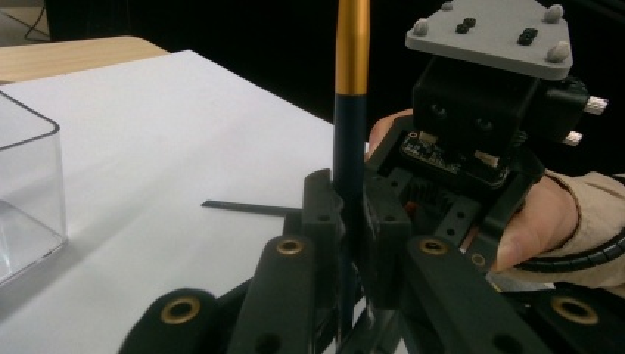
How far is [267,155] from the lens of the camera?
35.6 cm

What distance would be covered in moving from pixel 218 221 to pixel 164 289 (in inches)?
2.75

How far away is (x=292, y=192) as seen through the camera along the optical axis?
32.1 cm

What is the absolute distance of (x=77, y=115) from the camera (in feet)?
0.962

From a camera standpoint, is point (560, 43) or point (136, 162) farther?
point (136, 162)

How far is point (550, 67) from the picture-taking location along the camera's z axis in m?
0.100

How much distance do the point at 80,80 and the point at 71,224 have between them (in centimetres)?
20.6

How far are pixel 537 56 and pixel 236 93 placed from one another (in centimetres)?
39.1

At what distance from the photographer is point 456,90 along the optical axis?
0.404 ft

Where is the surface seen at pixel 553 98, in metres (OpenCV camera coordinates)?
(0.088, -0.029, 0.117)

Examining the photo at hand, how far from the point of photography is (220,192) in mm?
285

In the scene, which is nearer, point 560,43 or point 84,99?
point 560,43

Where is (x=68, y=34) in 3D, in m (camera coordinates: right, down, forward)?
(-0.802, -0.467, 1.041)

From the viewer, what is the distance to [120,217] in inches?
8.96

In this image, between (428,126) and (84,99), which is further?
(84,99)

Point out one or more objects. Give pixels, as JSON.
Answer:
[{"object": "pen", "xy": [350, 126]}]

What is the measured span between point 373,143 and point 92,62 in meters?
0.406

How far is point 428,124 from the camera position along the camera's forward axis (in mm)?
142
